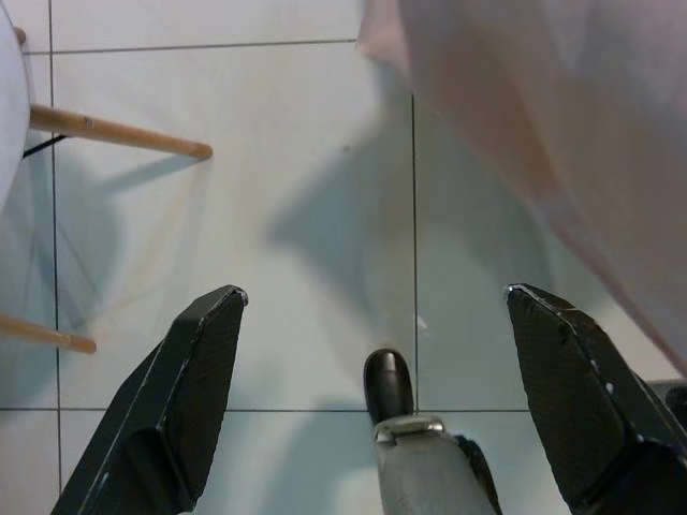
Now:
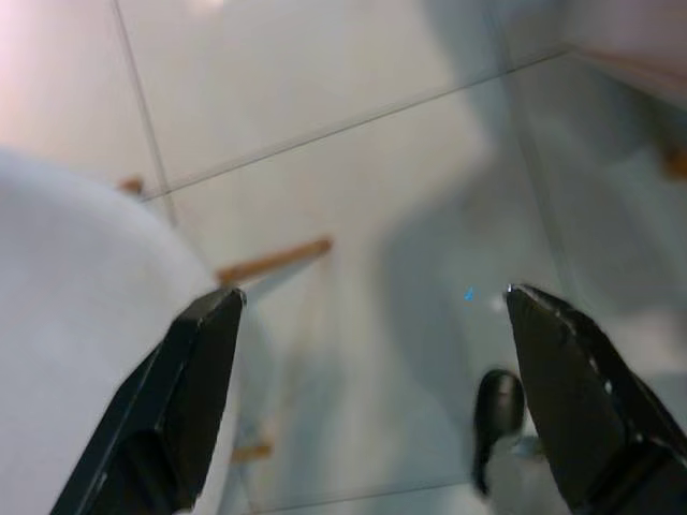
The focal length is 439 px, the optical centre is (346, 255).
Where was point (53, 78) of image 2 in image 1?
out of view
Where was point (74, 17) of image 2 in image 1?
out of view
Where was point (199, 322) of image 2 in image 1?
on the gripper
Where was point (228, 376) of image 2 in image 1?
on the gripper
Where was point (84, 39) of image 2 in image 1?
out of view
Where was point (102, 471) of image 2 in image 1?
on the gripper
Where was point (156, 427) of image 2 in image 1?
on the gripper
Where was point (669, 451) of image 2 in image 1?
on the gripper
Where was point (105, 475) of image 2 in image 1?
on the gripper
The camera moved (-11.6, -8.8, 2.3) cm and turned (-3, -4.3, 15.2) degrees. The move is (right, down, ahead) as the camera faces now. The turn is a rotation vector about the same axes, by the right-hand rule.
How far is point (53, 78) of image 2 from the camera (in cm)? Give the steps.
Match in image 1: out of view, so can't triangulate
Depth: about 82.9 cm
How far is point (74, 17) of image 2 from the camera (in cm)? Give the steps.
Match in image 1: out of view, so can't triangulate
Depth: about 81.8 cm
